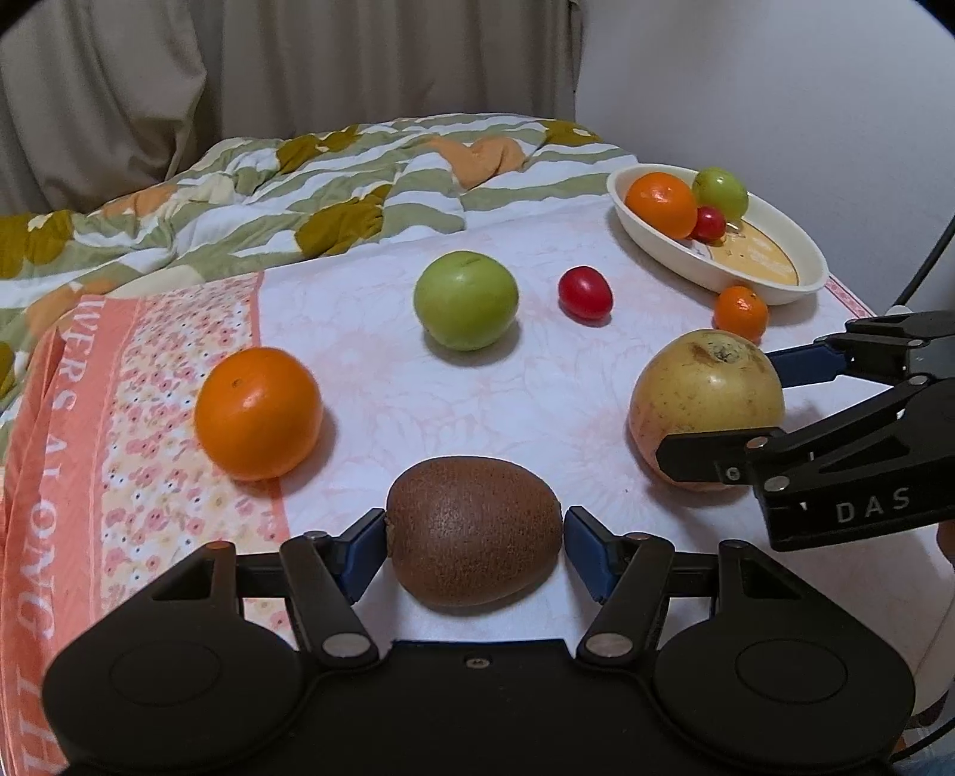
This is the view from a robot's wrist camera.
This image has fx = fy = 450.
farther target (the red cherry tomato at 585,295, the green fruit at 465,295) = the red cherry tomato
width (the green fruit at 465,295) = 50 mm
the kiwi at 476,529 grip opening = 58 mm
